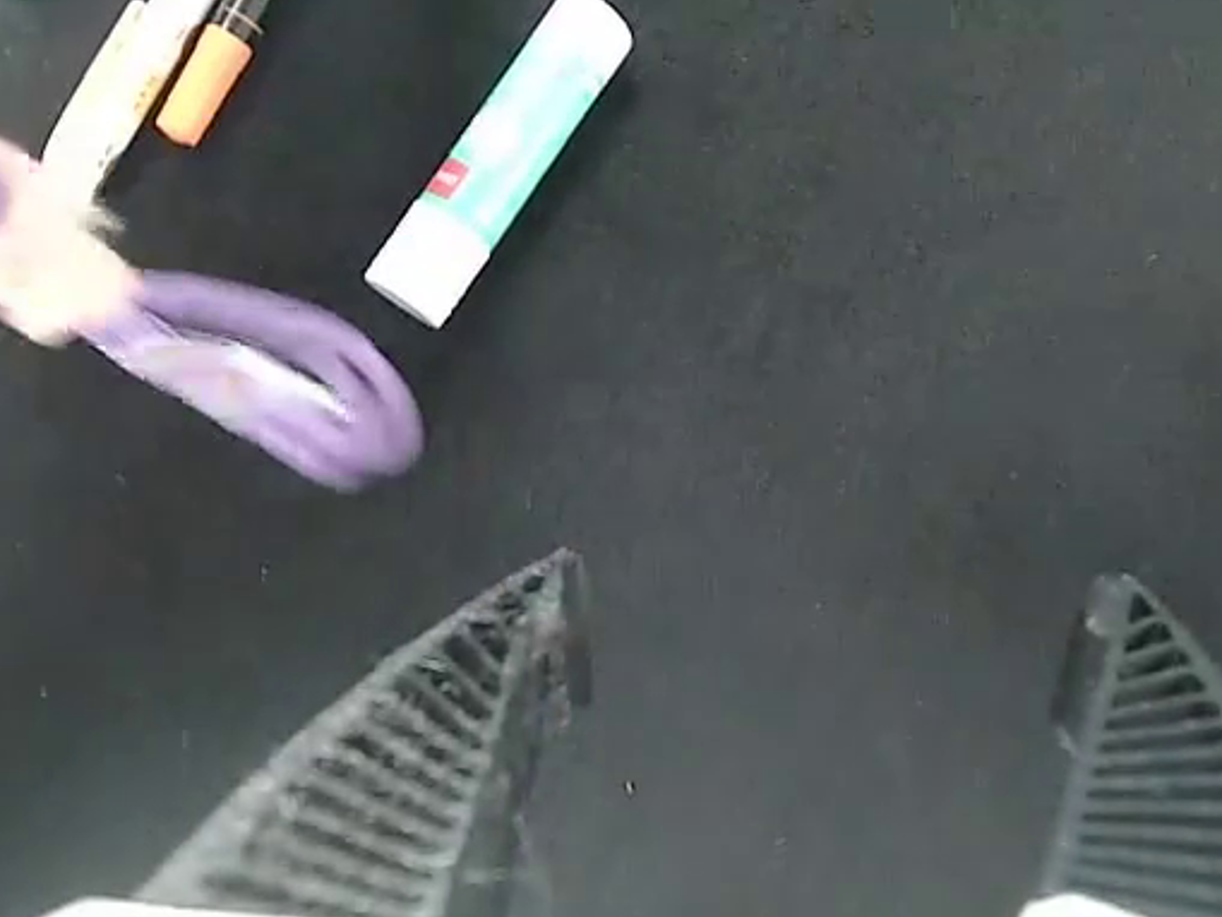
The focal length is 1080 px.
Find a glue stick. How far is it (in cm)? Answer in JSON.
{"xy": [495, 154], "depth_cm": 23.3}
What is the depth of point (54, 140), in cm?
23.4
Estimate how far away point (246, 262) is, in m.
0.250
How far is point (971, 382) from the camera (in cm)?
26.5
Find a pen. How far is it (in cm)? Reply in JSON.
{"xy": [157, 18], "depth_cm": 23.9}
